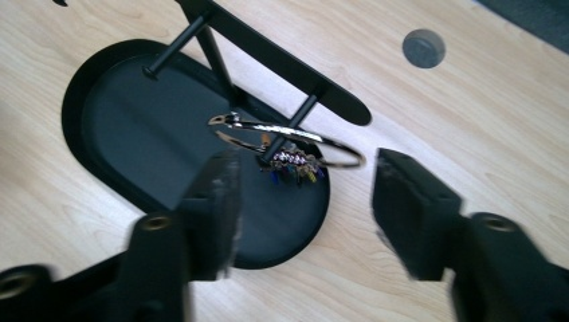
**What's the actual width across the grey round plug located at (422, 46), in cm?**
4.9

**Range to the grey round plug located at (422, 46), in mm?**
341

